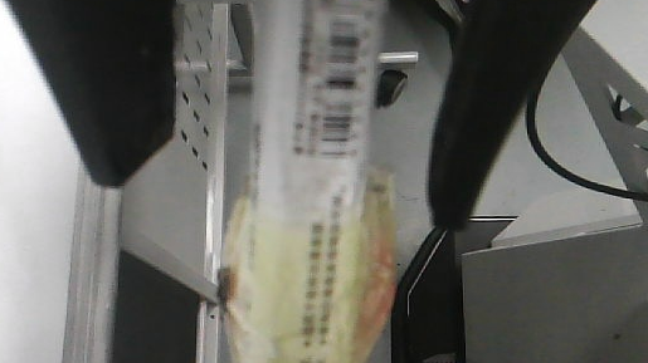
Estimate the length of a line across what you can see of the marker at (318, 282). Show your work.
Actual span ~ 2.8 cm
Opposite edges: (222, 282), (394, 282)
Span in pixels = 394 - 222 = 172 px
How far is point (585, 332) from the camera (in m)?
0.58
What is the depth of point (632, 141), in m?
0.43
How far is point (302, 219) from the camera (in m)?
0.08
